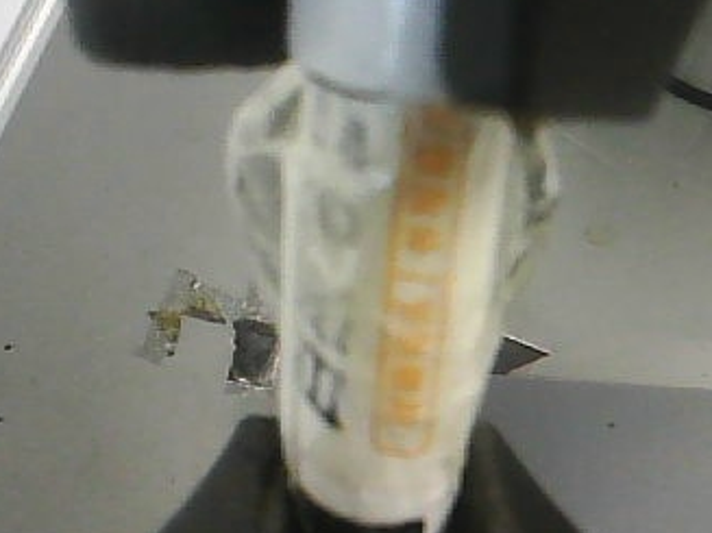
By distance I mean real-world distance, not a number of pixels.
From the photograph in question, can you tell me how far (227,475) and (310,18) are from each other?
5.1cm

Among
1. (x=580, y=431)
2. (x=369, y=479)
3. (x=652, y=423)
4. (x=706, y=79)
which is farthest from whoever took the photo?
(x=706, y=79)

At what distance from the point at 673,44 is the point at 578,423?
0.694 metres

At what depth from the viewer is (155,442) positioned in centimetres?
103.9

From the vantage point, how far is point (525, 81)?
0.068 meters

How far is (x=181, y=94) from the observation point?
1155 mm

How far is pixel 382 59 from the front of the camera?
0.071 metres

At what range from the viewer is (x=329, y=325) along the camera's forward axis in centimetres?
8.6

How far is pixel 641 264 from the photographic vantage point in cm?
122.9

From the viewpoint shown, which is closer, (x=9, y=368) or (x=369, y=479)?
(x=369, y=479)

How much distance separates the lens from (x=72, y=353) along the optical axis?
3.425ft

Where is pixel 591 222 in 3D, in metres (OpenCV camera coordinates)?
(0.272, -0.050, 1.229)

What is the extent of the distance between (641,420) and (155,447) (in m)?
0.526

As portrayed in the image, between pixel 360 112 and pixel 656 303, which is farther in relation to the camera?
pixel 656 303

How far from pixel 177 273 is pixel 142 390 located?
126mm

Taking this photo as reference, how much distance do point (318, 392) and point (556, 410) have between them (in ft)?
2.312

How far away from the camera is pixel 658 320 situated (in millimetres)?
1215

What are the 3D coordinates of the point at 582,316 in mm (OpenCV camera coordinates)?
(254, 56, 1194)

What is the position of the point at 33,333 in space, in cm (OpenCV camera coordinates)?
(-31.1, 6.5, 104.0)

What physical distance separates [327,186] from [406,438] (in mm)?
26

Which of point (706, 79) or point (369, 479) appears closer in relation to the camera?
point (369, 479)

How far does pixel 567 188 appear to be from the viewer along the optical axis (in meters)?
1.235

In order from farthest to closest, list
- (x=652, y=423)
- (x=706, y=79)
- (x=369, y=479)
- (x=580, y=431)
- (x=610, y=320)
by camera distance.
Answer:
(x=706, y=79), (x=610, y=320), (x=580, y=431), (x=652, y=423), (x=369, y=479)
